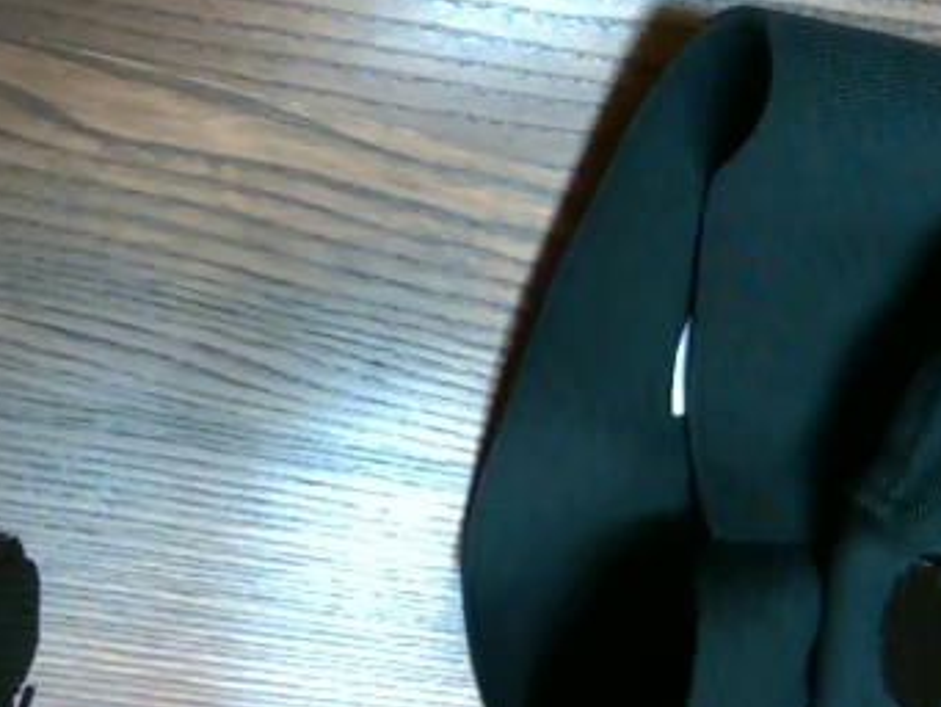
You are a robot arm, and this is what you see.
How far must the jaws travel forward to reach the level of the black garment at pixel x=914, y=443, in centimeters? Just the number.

8.8

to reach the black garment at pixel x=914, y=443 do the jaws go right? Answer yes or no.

Yes.

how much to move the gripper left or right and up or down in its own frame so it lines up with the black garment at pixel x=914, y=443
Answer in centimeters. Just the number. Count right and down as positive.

9.8, 4.7

